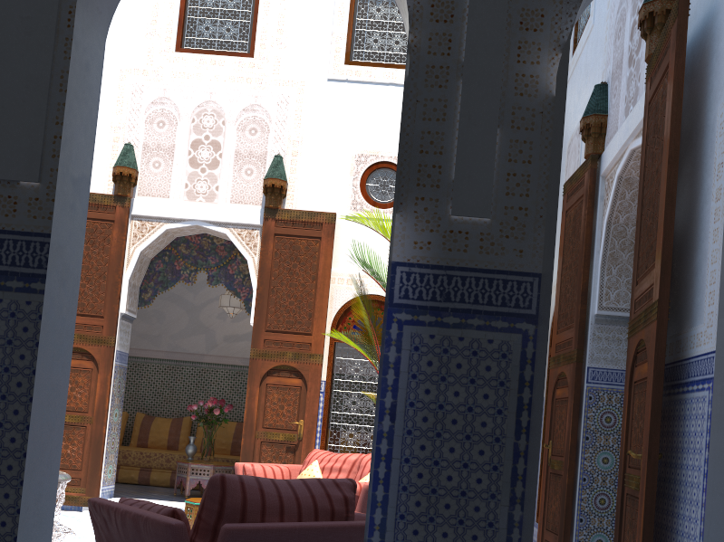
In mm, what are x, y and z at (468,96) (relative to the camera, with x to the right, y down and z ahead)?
(224, -361, 1725)

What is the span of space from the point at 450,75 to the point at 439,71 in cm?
3

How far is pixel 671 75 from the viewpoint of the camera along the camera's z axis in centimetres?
301

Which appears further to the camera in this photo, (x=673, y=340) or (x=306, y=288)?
(x=306, y=288)

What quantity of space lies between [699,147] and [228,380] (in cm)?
646

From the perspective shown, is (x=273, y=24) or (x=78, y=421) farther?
(x=273, y=24)

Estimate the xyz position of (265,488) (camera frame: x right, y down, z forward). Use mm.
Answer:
(-289, 648, 2322)

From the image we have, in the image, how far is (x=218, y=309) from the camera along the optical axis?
28.8 feet

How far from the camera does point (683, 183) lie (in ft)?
10.2

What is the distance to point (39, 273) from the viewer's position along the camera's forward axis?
1715mm

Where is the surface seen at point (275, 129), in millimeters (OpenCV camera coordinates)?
(-696, -1120, 6680)

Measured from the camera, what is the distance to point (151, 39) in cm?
690

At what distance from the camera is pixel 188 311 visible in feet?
28.9

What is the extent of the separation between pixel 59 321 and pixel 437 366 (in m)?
0.76

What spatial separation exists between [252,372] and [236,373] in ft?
8.09

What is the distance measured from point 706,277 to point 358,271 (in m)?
3.88

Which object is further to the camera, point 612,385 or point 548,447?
point 548,447

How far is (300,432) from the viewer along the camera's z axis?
6.12 metres

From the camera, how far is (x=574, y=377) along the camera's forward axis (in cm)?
441

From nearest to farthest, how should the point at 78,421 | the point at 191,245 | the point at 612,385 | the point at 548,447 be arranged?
1. the point at 612,385
2. the point at 548,447
3. the point at 78,421
4. the point at 191,245

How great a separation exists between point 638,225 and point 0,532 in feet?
8.91

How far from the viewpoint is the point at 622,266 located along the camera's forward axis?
4.46 meters

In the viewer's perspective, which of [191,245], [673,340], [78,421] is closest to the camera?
[673,340]
